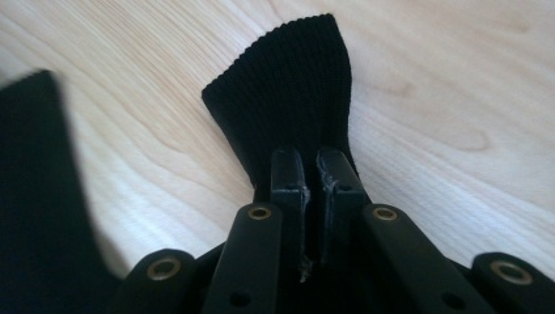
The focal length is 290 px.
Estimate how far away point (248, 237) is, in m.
0.07
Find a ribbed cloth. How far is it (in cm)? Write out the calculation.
Location: (276, 100)
Opposite edges: (223, 131), (349, 84)
Size in the image = sqrt((349 - 223)^2 + (131 - 84)^2) = 134 px
Physical size ≈ 5.5 cm
Distance = focal length * physical size / size in the image = 290 * 5.5 / 134 = 11.9 cm
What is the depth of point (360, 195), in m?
0.08
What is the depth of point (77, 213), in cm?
13.4
